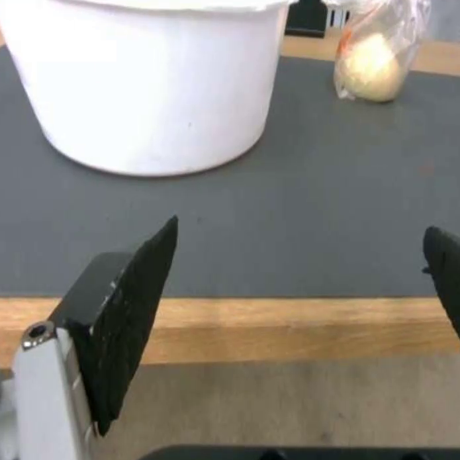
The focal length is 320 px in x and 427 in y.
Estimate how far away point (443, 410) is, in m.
0.993
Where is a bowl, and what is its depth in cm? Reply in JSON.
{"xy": [150, 84], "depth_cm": 18.4}
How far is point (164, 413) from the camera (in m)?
0.906
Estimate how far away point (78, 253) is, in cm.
17.2
